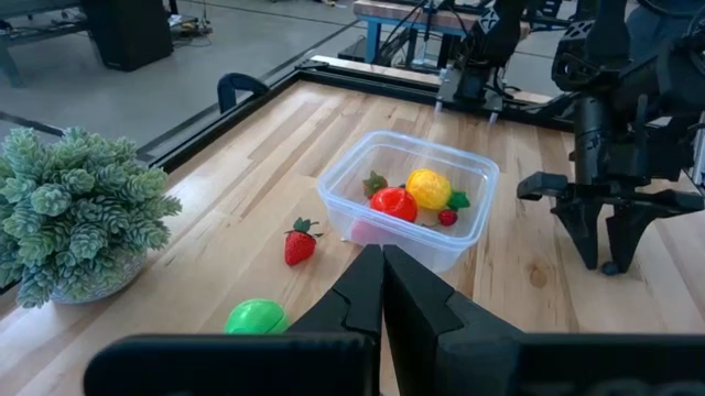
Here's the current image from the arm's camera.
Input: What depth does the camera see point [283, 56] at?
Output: Along the camera's viewing axis, point [283, 56] is 3612 millimetres out.
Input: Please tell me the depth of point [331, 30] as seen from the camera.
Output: In camera coordinates, point [331, 30] has a depth of 4483 millimetres.
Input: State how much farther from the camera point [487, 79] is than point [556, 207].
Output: The distance from the camera to point [487, 79] minus the distance to point [556, 207] comes out to 282 millimetres.
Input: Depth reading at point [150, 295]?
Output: Point [150, 295] has a depth from the camera of 328 millimetres.
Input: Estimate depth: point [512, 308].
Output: Point [512, 308] is at a depth of 344 millimetres.
